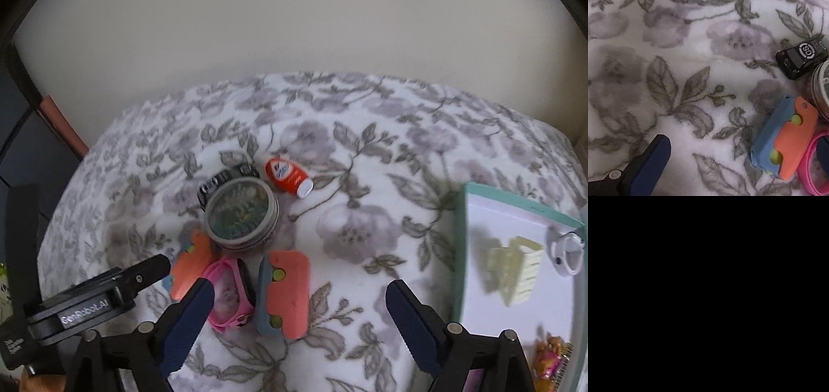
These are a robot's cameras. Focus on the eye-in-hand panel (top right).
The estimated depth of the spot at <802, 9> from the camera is 20.4 cm.
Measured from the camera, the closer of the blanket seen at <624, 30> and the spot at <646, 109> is the spot at <646, 109>.
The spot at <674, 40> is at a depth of 17.2 cm.
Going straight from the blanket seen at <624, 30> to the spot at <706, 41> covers 9.1 cm.
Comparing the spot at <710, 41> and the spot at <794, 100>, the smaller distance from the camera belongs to the spot at <794, 100>.
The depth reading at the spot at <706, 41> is 17.5 cm.
